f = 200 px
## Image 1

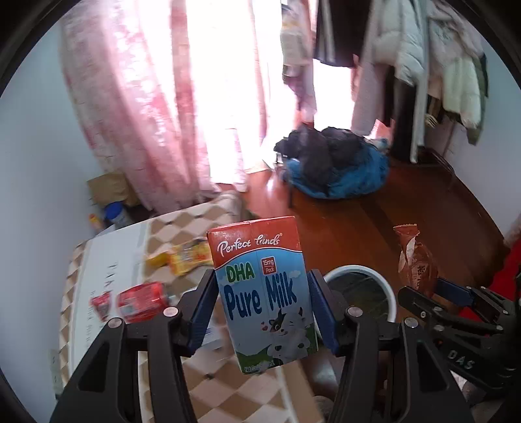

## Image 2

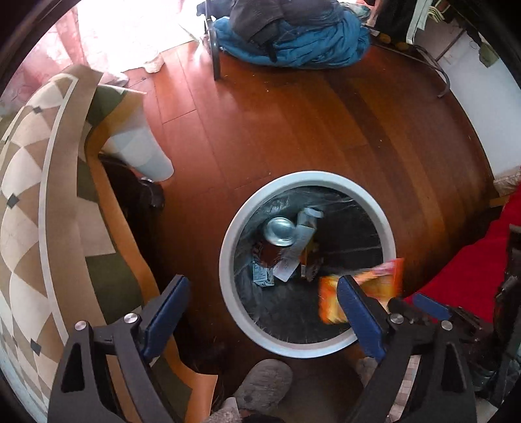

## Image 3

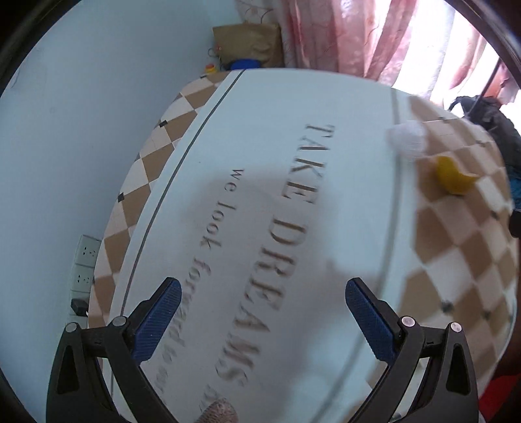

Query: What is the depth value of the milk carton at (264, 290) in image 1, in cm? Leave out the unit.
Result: 9.7
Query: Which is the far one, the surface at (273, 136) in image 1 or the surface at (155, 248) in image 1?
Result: surface at (273, 136) in image 1
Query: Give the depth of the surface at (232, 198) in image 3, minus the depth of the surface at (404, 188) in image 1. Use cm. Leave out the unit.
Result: -93.8
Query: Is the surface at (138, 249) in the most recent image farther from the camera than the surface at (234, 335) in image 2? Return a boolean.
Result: False
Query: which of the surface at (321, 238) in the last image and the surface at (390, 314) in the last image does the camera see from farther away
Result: surface at (321, 238) in the last image
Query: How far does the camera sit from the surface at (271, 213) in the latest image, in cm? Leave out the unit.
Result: 16.4
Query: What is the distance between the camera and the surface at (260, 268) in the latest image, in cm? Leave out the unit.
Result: 15.2
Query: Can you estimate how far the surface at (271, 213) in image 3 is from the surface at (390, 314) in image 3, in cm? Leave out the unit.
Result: 11.8
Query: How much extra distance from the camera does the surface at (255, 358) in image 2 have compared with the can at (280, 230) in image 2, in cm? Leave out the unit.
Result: 12.4
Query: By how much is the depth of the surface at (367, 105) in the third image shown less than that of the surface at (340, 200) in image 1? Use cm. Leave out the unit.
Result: 89.9
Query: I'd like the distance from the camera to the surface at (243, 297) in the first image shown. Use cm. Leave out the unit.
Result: 9.5
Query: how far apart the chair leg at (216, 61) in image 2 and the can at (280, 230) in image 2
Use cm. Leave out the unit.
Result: 58.5
